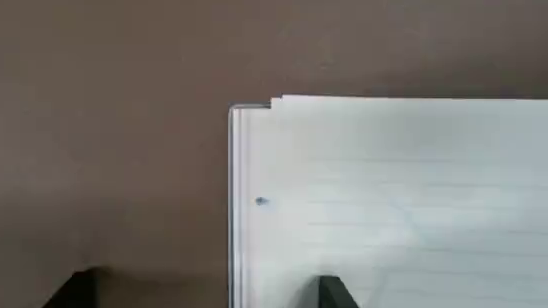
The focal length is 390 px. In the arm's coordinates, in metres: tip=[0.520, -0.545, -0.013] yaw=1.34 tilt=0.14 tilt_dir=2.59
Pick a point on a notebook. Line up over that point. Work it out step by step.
Notebook: at (413, 199)
Where the gripper would land: (209, 280)
Error right in the image ≈ 0.075 m
Error up in the image ≈ 0.034 m
Image right, in the arm's axes = (cos(yaw), sin(yaw)) = (cos(1.34), sin(1.34)) = (0.229, 0.973)
Image up, in the arm's axes = (-sin(yaw), cos(yaw)) = (-0.973, 0.229)
Move = error right × image right + error up × image up = 0.075 × (0.229, 0.973) + 0.034 × (-0.973, 0.229) = (-0.016, 0.081) m
New position = tip + move = (0.520, -0.545) + (-0.016, 0.081) = (0.504, -0.464) m
Length of the move = √((-0.016)² + 0.081²) = 0.083 m
Already lined up (within 0.02 m)? 0.083 ≥ 0.02, so no
